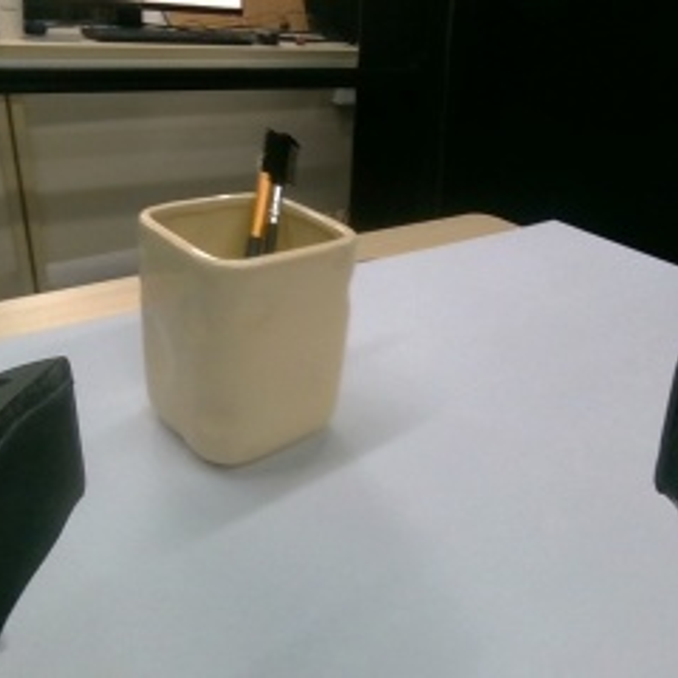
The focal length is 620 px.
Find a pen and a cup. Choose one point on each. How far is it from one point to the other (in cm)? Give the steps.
Pen: pixel (281, 148), depth ≈ 31.5 cm
Cup: pixel (244, 317), depth ≈ 25.1 cm
Offset in the image plane ≈ 9.0 cm
Depth offset = 31.5 - 25.1 = 6.4 cm
Distance = √(offset in the image plane² + depth offset²) = √(9.0² + 6.4²) = 11.0 cm
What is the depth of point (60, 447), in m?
0.08
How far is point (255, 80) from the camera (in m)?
1.19
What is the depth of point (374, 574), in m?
0.25
